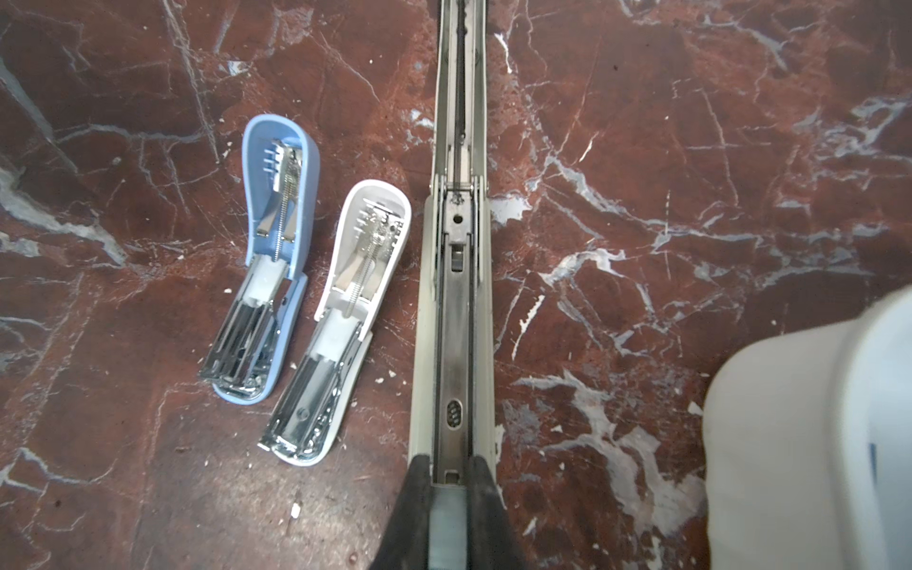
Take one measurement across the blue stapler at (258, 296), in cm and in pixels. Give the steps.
Actual span ≈ 11.2 cm
Edge pixels: (239, 404), (291, 121)
Apparent span = √((291 − 239)² + (404 − 121)²) = 288 px
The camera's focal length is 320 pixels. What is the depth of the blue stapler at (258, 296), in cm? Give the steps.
Depth = focal length × actual span ÷ apparent span = 320 × 11.2 ÷ 288 = 12.4 cm
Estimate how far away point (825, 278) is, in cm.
15.2
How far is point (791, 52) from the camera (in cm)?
18.0
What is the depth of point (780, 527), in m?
0.091
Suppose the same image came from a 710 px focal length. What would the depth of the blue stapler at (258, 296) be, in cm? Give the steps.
Depth = focal length × actual span ÷ apparent span = 710 × 11.2 ÷ 288 = 27.6 cm
